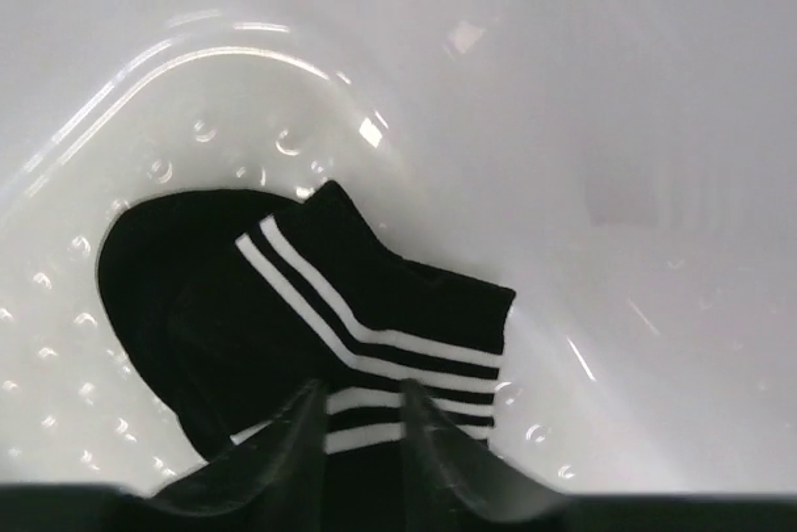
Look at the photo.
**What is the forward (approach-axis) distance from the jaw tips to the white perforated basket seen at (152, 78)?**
Around 6.3 centimetres

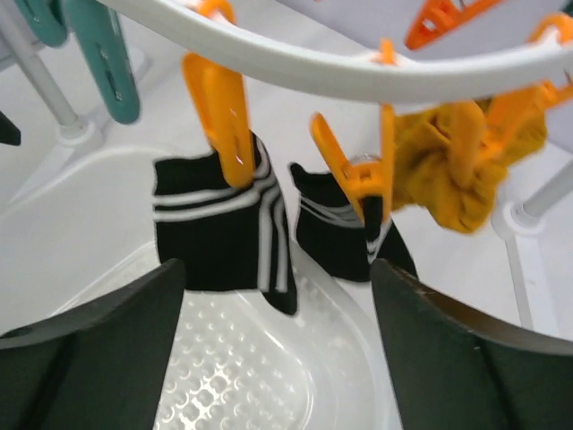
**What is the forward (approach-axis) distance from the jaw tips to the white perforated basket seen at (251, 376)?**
Around 2.9 centimetres

